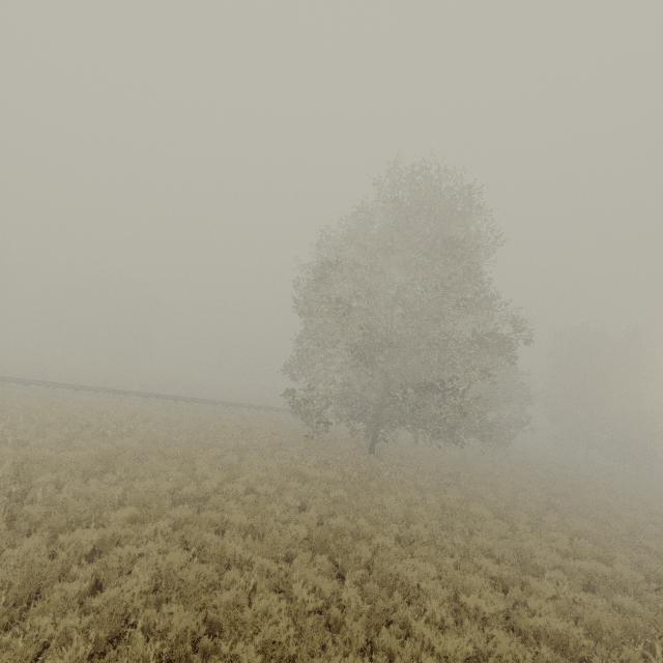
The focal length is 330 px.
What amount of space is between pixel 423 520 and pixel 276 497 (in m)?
4.94

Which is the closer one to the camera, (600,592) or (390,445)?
(600,592)

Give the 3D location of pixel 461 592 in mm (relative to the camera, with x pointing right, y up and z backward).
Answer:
(2790, -5591, -7113)

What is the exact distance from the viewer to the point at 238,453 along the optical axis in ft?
50.2

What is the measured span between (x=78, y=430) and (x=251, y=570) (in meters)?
11.3

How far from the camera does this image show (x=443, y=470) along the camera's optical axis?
68.1 feet

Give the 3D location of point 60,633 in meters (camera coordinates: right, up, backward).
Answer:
(-3.60, -4.01, -4.41)

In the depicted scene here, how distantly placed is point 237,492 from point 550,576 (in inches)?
357

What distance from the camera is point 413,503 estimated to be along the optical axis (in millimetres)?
13289

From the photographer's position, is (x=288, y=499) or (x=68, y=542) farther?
(x=288, y=499)

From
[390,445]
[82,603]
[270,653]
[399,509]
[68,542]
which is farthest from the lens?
[390,445]

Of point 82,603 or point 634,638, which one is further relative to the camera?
point 634,638

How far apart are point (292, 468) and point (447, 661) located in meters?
9.52

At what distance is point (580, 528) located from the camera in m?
12.7

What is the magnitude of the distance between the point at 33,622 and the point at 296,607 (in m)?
3.76

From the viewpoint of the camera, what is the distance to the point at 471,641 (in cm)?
580

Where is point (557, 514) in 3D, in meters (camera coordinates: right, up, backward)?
(9.98, -8.06, -14.61)

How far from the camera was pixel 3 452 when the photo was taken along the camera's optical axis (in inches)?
408

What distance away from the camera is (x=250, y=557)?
6816 millimetres

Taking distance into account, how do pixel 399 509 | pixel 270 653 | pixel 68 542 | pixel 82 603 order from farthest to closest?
1. pixel 399 509
2. pixel 68 542
3. pixel 82 603
4. pixel 270 653

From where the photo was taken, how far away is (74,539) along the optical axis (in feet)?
21.9

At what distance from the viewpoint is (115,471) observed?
1078 centimetres

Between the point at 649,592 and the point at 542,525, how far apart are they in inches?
137
